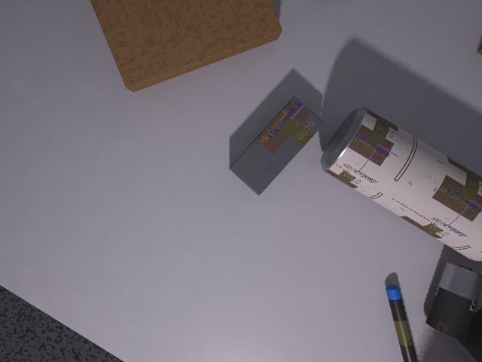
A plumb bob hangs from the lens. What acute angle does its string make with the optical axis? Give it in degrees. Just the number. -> 2
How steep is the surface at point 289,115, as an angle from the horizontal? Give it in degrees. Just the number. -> 0
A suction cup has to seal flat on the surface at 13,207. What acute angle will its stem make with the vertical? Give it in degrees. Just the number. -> 0
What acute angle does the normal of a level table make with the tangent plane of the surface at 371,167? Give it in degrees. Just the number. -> 60
